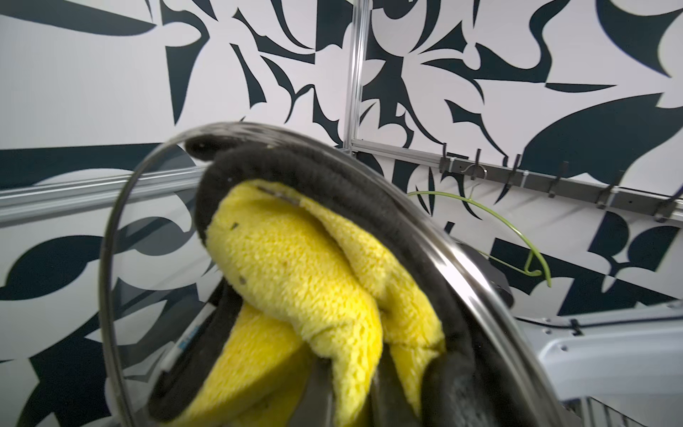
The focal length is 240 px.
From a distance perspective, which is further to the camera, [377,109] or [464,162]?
[377,109]

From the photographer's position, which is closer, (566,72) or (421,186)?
(566,72)

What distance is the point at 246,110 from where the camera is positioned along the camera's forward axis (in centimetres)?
51.2

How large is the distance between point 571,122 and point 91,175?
832mm

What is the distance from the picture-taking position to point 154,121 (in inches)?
15.58

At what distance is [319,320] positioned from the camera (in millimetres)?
66

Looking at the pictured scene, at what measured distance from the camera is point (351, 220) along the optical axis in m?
0.070

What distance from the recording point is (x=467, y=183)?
60.5cm

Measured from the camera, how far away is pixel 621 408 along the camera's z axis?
0.519 meters

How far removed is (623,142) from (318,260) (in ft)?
2.067

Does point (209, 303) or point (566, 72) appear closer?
point (209, 303)

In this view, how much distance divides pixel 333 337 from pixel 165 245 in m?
0.526

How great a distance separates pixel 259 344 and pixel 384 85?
0.723 m

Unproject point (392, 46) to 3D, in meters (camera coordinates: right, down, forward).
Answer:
(0.120, -0.406, 0.650)

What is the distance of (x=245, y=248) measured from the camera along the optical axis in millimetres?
72

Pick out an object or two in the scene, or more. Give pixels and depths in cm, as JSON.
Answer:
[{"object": "cloth", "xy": [303, 281], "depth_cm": 6.9}]

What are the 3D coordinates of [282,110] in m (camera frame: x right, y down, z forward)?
(-0.159, -0.219, 0.585)

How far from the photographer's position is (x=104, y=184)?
0.351 metres
